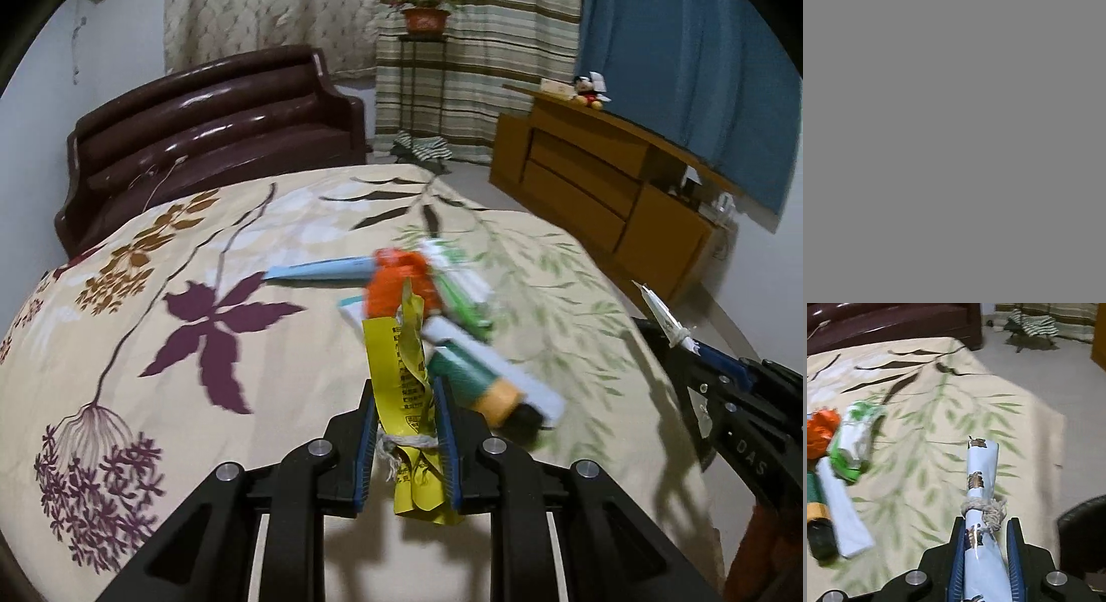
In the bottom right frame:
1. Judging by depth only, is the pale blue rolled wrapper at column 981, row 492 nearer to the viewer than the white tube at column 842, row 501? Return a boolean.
True
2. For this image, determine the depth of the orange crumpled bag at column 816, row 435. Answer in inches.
8.4 in from the camera.
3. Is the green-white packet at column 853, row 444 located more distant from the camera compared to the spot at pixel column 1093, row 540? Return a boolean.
False
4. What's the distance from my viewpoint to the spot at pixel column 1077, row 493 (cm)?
Its depth is about 89.7 cm.
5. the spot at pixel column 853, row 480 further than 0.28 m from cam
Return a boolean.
False
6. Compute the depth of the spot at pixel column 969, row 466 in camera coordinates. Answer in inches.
About 5.5 in.
